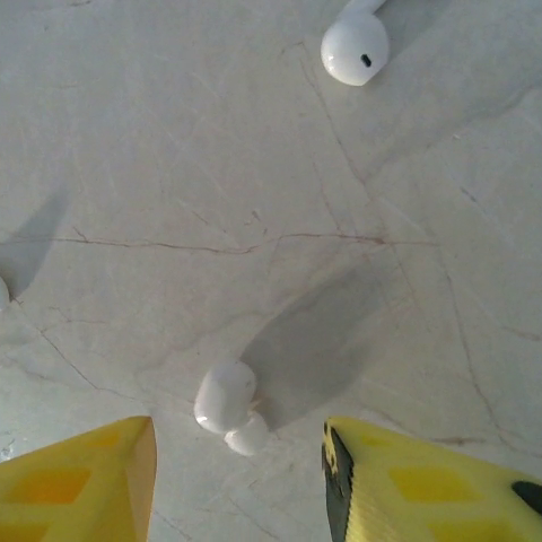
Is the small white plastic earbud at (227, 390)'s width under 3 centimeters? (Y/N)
Y

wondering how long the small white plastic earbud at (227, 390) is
2.7 centimeters

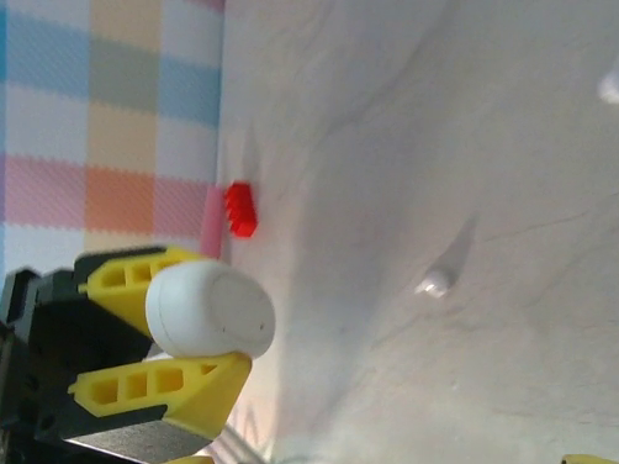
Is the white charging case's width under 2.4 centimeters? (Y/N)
N

